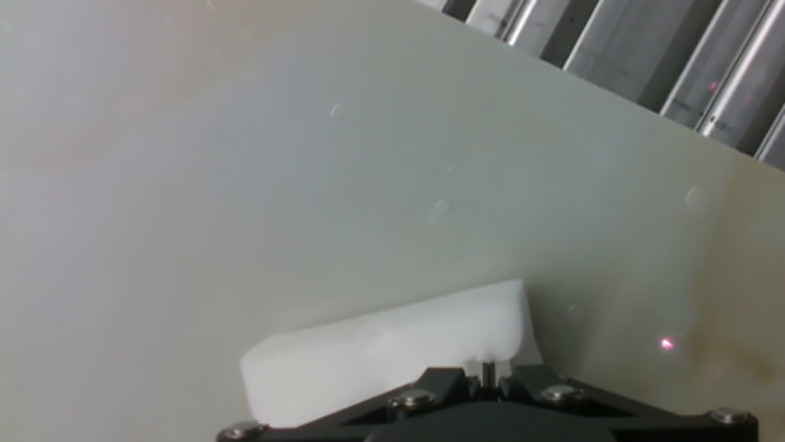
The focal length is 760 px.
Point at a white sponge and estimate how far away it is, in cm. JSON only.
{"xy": [318, 368], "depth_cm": 25.9}
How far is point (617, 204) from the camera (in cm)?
28.4
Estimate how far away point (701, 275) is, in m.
0.28
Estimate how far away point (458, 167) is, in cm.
28.4
